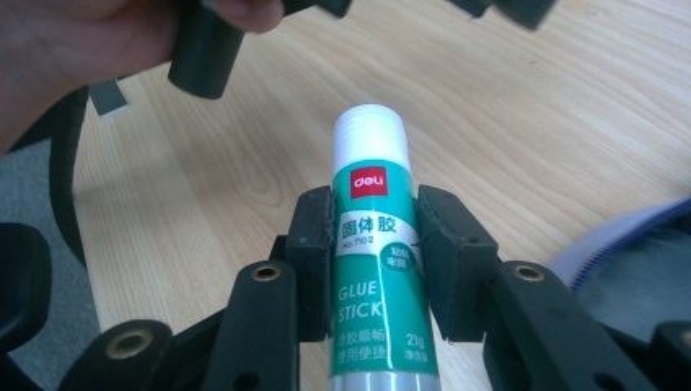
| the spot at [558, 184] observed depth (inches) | 7 |
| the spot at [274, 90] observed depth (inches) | 10 |
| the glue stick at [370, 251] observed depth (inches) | 3 |
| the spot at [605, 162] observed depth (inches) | 8 |
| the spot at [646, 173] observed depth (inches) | 7 |
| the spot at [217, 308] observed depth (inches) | 6 |
